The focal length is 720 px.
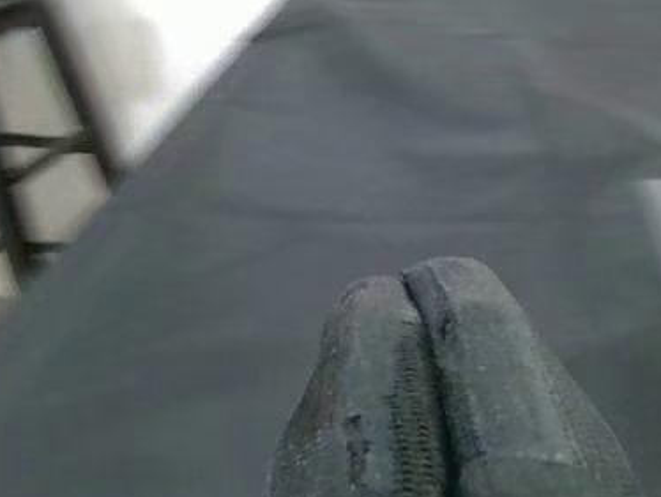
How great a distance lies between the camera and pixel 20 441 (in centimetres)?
21.2

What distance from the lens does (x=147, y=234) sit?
287 mm

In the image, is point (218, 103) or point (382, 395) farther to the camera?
point (218, 103)

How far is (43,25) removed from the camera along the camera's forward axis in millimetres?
841

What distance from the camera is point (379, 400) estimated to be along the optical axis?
0.221 ft

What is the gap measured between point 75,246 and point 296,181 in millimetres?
92

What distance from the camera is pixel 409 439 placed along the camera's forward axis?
0.210ft

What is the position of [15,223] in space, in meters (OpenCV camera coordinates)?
(-0.367, -0.029, 0.865)

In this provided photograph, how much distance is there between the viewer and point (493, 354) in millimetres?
68

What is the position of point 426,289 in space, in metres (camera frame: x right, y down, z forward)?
(0.011, 0.005, 0.082)

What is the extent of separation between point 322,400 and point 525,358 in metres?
0.020

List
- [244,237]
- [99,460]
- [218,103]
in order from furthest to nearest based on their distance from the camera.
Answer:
[218,103] > [244,237] > [99,460]

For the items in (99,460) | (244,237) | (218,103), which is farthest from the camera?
(218,103)

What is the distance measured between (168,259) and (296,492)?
0.714ft

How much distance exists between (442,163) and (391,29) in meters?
0.182

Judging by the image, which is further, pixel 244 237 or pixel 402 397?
pixel 244 237

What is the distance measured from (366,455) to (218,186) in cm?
25.8

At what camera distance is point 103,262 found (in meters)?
0.274

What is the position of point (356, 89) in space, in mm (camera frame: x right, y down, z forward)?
(14, -85, 388)

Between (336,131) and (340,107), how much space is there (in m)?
0.028

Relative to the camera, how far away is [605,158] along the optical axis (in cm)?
31.0

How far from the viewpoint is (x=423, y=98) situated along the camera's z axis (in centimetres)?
37.5

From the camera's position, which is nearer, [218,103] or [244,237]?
[244,237]
